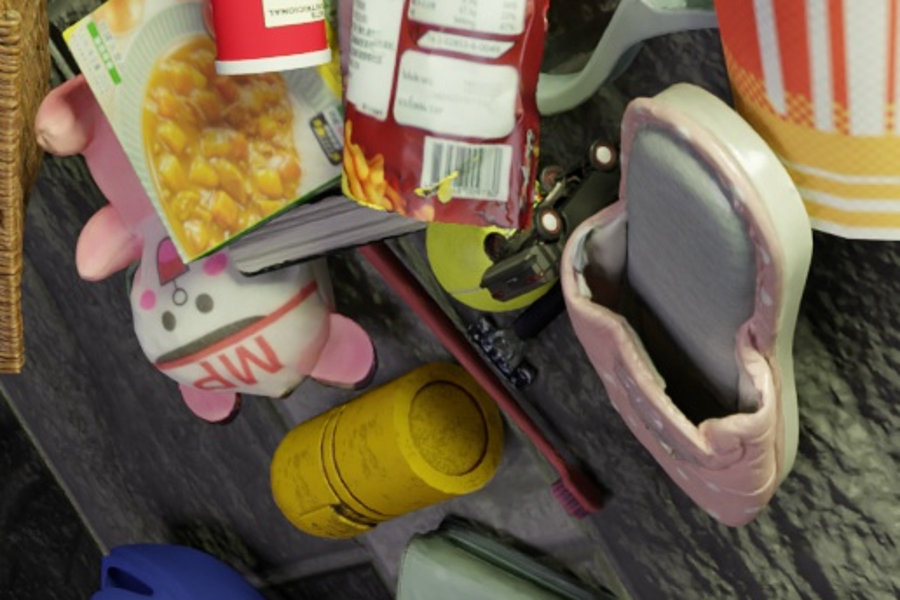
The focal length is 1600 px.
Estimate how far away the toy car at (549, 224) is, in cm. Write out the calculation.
Edge pixels: (596, 141), (505, 302)
Real span across the view: about 7.9 cm
Apparent span = sqrt((596 - 505)^2 + (302 - 141)^2) = 185 px
Distance from the camera = focal length * real span / apparent span = 1600 * 7.9 / 185 = 68.3 cm
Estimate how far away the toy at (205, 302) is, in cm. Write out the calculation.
Edge pixels: (79, 75), (334, 387)
Real span across the view: about 21.6 cm
Apparent span = sqrt((334 - 79)^2 + (387 - 75)^2) = 403 px
Distance from the camera = focal length * real span / apparent span = 1600 * 21.6 / 403 = 85.8 cm
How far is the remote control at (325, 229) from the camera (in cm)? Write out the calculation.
Edge pixels: (234, 268), (418, 220)
Real span across the view: about 9.4 cm
Apparent span = sqrt((418 - 234)^2 + (268 - 220)^2) = 190 px
Distance from the camera = focal length * real span / apparent span = 1600 * 9.4 / 190 = 79.2 cm
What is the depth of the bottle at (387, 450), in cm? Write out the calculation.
Edge pixels: (277, 506), (496, 404)
Real span across the view: about 13.3 cm
Apparent span = sqrt((496 - 277)^2 + (506 - 404)^2) = 242 px
Distance from the camera = focal length * real span / apparent span = 1600 * 13.3 / 242 = 87.9 cm
